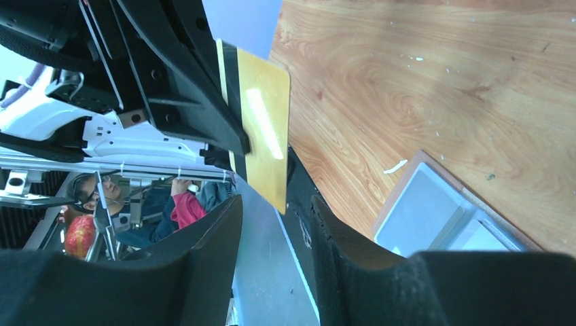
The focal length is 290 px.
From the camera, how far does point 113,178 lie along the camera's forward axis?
867mm

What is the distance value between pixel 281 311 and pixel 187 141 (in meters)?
0.341

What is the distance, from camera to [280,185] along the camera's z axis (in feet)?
0.518

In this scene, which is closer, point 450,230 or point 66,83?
point 450,230

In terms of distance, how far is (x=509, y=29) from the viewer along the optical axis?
0.670 ft

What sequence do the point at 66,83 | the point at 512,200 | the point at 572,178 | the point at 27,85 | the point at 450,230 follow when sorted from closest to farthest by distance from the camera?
the point at 572,178 → the point at 512,200 → the point at 450,230 → the point at 66,83 → the point at 27,85

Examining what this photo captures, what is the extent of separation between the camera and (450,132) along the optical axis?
9.42 inches

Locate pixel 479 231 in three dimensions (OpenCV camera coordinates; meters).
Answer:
(0.131, 0.048, 0.196)

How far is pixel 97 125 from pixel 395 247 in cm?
47.1

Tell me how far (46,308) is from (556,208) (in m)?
0.230

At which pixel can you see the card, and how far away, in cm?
(261, 129), 14.8 cm

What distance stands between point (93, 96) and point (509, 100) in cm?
34.6

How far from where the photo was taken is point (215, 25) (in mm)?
723

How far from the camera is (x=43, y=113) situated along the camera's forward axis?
34.2 cm

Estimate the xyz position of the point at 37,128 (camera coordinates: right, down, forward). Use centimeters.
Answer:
(-33.0, -4.3, 38.3)

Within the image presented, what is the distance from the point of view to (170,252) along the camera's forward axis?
75mm

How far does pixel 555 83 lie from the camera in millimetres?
176

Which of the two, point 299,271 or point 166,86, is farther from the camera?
point 299,271
